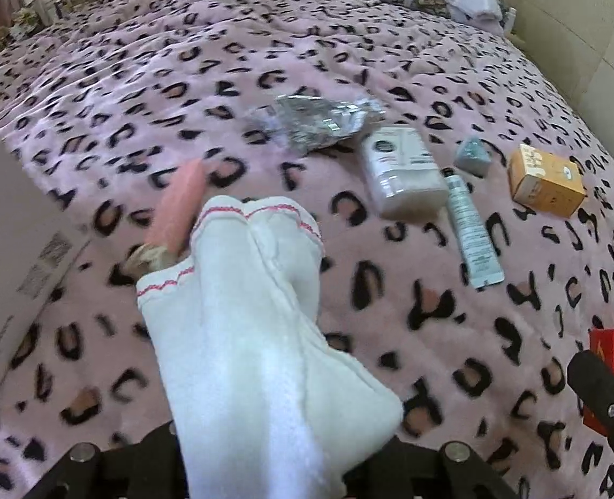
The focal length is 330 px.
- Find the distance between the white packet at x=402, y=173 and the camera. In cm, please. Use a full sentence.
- In this image, the depth of the white packet at x=402, y=173 is roughly 25.0 cm.
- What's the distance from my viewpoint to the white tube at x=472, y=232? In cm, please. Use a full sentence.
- Measured from the camera, the white tube at x=472, y=232 is 26.0 cm away.
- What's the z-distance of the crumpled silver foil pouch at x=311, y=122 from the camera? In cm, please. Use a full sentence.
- Looking through the camera, the crumpled silver foil pouch at x=311, y=122 is about 27.1 cm away.
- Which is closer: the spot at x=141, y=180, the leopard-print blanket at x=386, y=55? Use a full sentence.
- Of the spot at x=141, y=180 and the leopard-print blanket at x=386, y=55, the camera is closer to the spot at x=141, y=180.
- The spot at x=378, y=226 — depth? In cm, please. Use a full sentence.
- The spot at x=378, y=226 lies at roughly 25.4 cm from the camera.
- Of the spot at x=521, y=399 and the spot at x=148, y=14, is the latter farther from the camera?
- yes
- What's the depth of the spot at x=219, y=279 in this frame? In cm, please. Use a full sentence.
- From the viewpoint of this photo, the spot at x=219, y=279 is 8.6 cm away.
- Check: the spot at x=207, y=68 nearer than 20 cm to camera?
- no
